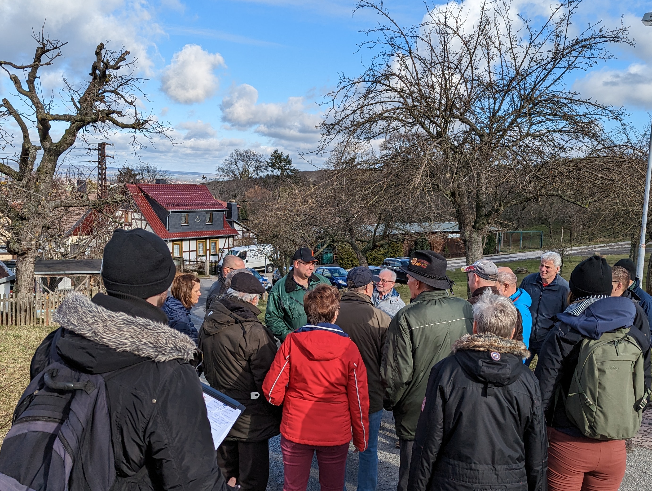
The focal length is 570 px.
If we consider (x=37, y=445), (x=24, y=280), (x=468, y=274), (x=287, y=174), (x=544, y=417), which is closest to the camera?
(x=37, y=445)

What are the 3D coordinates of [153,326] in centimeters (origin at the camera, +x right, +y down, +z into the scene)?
(-59, 28, 195)

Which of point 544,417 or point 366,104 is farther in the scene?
point 366,104

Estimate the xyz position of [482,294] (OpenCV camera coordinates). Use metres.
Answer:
(0.82, 0.26, 2.93)

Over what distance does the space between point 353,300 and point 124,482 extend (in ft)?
8.94

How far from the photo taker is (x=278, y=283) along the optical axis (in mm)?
5559

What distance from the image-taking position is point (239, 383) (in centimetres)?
374

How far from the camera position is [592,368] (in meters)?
2.96

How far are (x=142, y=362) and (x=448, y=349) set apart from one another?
2356 millimetres

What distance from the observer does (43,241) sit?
19143 millimetres

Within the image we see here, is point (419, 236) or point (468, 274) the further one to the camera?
point (419, 236)

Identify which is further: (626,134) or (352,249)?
(352,249)

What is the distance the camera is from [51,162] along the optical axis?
17.7 m

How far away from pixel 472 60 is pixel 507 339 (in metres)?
7.08

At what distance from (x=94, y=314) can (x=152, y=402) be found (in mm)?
349

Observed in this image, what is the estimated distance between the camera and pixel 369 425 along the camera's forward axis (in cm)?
412

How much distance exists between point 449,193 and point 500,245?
44549 mm

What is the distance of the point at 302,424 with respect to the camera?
3442mm

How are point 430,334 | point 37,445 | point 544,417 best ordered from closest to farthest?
point 37,445
point 544,417
point 430,334

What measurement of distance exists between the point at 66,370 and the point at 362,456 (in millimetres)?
2863

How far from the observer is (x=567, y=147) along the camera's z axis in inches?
343

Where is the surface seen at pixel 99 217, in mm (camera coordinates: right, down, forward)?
(-8507, -1041, 21685)

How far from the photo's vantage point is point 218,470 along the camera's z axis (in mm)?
2092
